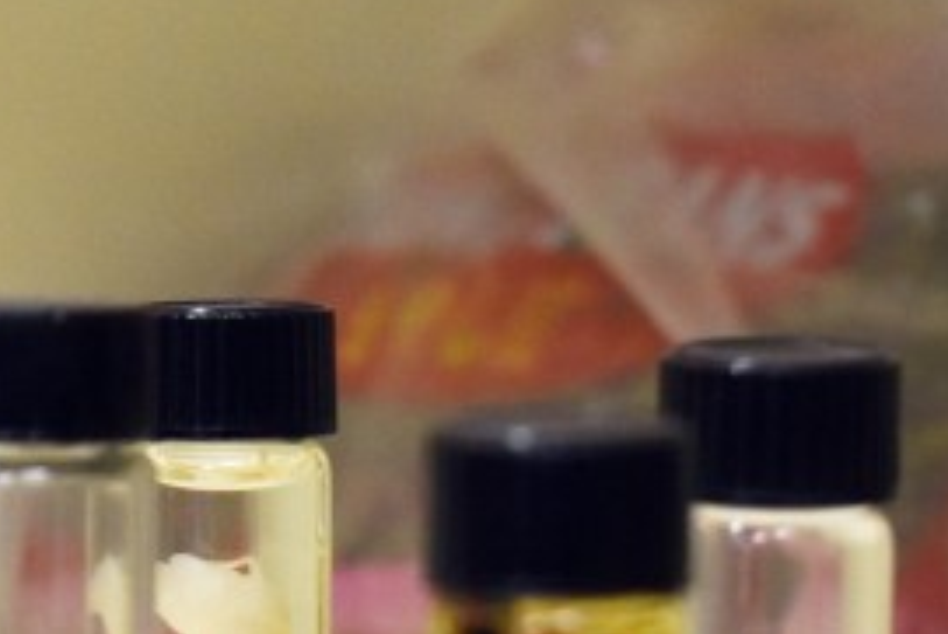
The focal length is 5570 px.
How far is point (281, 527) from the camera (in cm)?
47.8
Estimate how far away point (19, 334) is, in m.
0.417
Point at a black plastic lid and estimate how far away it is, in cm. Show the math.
Location: (788, 422)
Opposite edges: (659, 394), (897, 443)
Size in pixels = √((897 - 659)² + (443 - 394)²) = 243 px
Physical size ≈ 1.9 cm
Distance = focal length · physical size / size in pixels = 5570 · 1.9 / 243 = 43.6 cm
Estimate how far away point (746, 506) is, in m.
0.438
